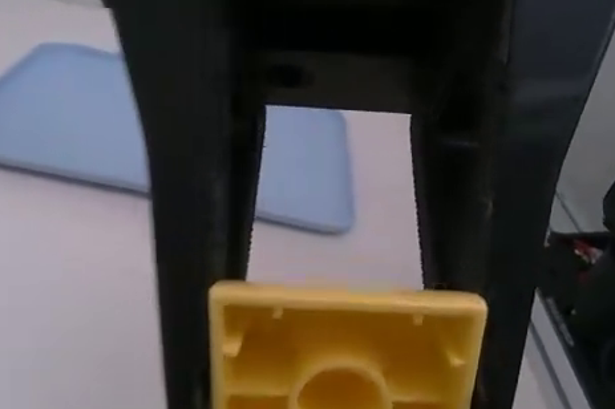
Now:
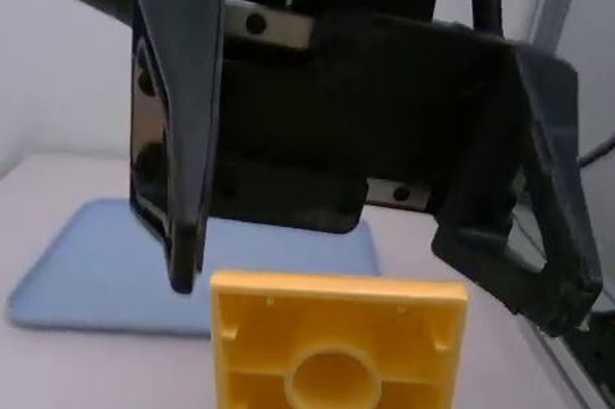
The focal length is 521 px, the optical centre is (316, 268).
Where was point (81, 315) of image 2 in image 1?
[25, 155]
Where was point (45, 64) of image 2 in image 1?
out of view
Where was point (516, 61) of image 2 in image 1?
moved
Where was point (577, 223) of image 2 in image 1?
moved
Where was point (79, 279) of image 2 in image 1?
[26, 119]
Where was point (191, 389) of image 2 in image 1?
[135, 246]
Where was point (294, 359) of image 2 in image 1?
moved
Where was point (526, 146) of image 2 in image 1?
moved
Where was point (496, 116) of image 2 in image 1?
moved
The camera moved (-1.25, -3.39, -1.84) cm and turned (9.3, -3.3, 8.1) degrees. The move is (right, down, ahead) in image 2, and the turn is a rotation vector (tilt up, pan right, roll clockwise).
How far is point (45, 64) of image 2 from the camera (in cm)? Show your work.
In image 1: out of view, so can't triangulate
Depth ≈ 77.9 cm
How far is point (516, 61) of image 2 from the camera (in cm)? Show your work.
In image 1: it moved, so can't triangulate
Depth ≈ 13.7 cm
